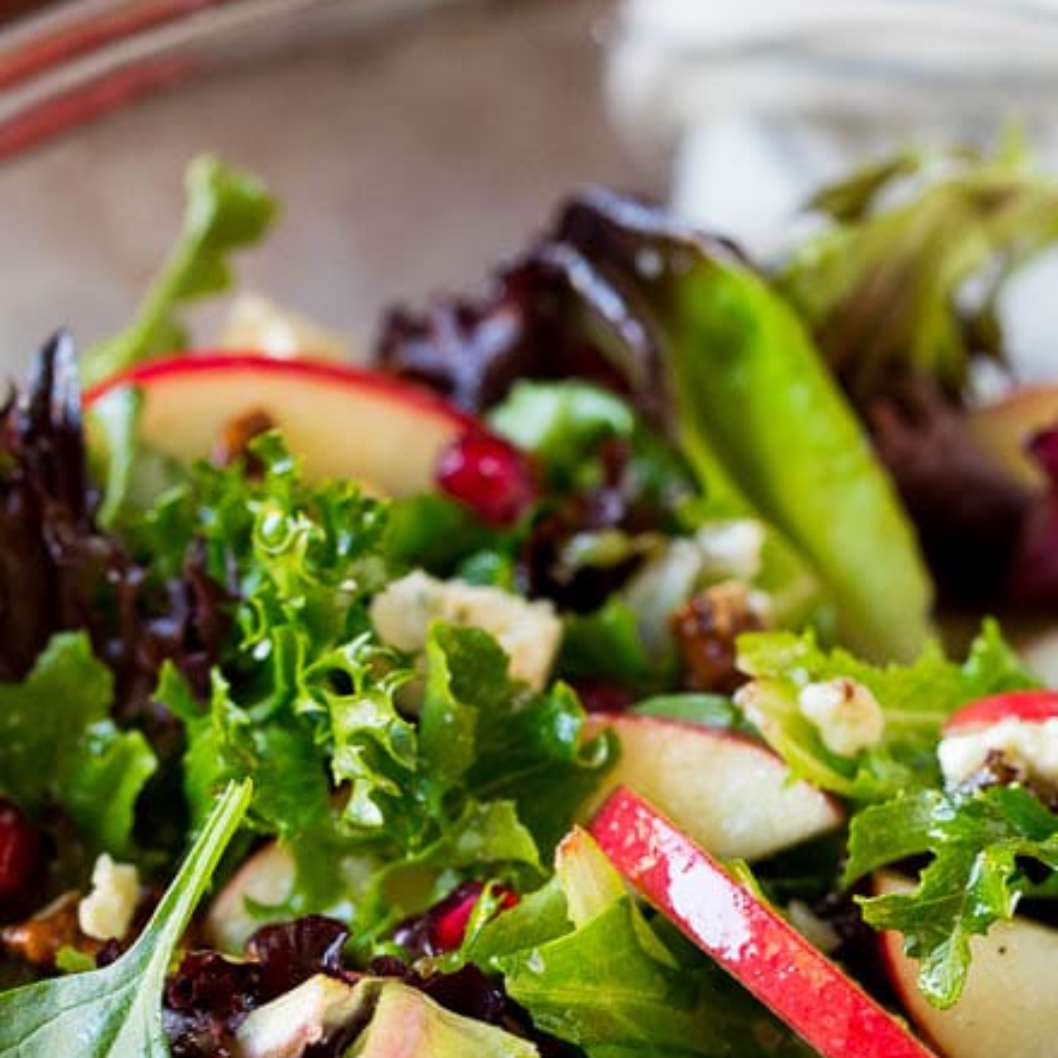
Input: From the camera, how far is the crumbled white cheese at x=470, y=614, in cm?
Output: The crumbled white cheese at x=470, y=614 has a depth from the camera of 58.7 cm.
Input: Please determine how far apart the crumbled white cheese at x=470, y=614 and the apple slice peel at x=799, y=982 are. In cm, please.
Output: distance from the crumbled white cheese at x=470, y=614 to the apple slice peel at x=799, y=982 is roughly 9.5 cm
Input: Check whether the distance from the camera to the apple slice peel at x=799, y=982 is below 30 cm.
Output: nope
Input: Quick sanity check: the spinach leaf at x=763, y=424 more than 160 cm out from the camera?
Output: nope
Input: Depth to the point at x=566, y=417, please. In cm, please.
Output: The distance from the camera to the point at x=566, y=417 is 66.4 cm.
